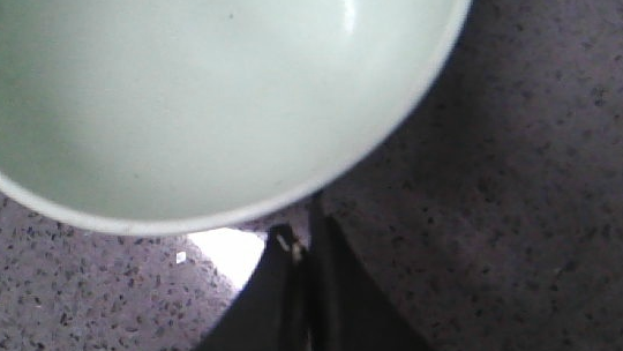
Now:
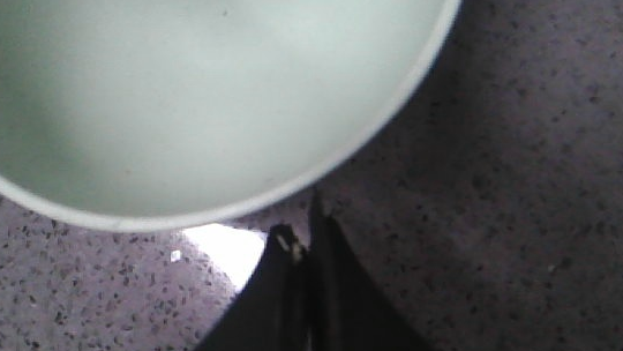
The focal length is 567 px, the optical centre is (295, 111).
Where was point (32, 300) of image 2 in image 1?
[37, 302]
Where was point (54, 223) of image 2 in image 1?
[59, 225]
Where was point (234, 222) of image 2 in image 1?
[243, 225]
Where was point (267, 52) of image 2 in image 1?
[272, 54]
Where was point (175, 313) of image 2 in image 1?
[181, 315]
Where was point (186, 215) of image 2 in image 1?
[194, 218]
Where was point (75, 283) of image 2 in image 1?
[80, 284]
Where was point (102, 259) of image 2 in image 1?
[107, 260]
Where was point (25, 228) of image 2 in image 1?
[30, 229]
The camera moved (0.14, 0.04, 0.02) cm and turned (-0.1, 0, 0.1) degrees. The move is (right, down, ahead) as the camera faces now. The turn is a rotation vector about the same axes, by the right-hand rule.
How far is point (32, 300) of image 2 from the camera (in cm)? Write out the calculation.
In image 1: (37, 302)
Lens distortion: small
With the camera's turn undone = (37, 302) rotated by (0.1, 0, -0.1) degrees = (37, 301)
Parallax in x = 37 - 32 = 5 px, too small to triangulate
Depth ~ 17.0 cm
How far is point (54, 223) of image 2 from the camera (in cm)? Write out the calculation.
In image 1: (59, 225)
Lens distortion: small
With the camera's turn undone = (59, 225) rotated by (0.1, 0, -0.1) degrees = (59, 224)
Parallax in x = 59 - 54 = 5 px, too small to triangulate
Depth ~ 17.4 cm
